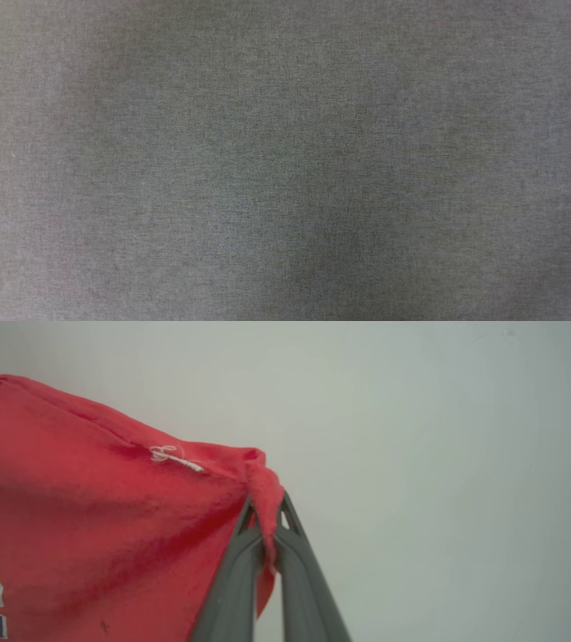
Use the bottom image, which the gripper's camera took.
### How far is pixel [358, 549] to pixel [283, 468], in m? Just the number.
0.124

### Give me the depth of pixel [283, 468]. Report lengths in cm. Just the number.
27.7

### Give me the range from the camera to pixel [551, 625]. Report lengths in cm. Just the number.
32.6

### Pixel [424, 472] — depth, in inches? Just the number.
10.9

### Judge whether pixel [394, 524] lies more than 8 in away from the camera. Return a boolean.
true

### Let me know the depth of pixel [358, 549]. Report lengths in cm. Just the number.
29.8

